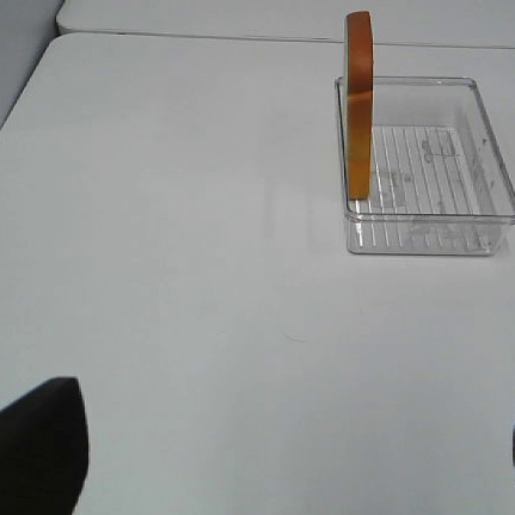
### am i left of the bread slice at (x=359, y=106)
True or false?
true

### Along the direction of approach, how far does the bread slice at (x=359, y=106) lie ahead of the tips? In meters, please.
Looks like 0.362 meters.

